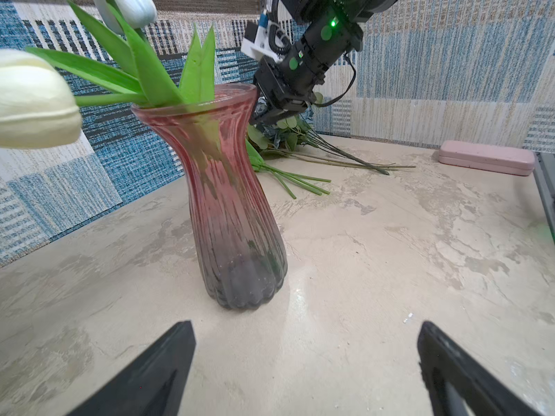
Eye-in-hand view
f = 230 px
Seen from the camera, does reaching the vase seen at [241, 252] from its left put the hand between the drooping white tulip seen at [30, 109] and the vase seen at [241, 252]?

yes

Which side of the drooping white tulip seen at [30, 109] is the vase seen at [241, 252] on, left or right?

right

